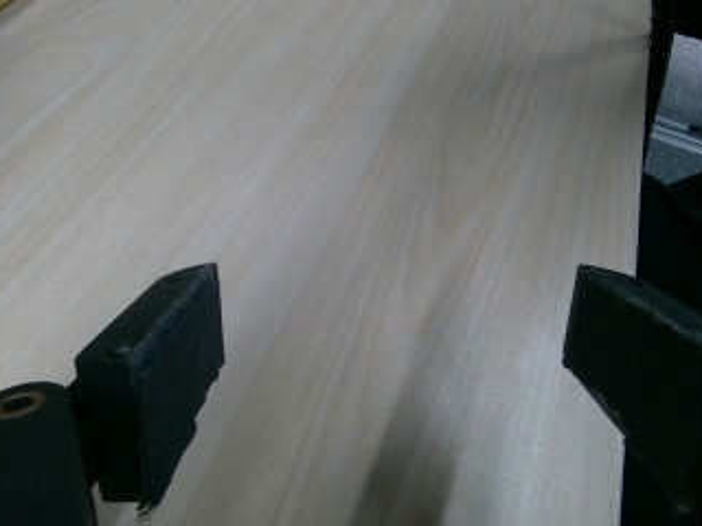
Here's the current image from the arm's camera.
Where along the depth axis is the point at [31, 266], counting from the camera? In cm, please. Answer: About 14.9 cm from the camera.
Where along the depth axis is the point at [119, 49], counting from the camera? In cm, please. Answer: About 20.6 cm from the camera.
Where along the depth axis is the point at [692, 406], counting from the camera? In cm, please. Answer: About 6.3 cm from the camera.
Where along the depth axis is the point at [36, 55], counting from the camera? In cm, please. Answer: About 19.9 cm from the camera.
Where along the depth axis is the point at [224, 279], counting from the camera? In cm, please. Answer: About 15.3 cm from the camera.
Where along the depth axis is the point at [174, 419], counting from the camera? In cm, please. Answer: About 7.6 cm from the camera.
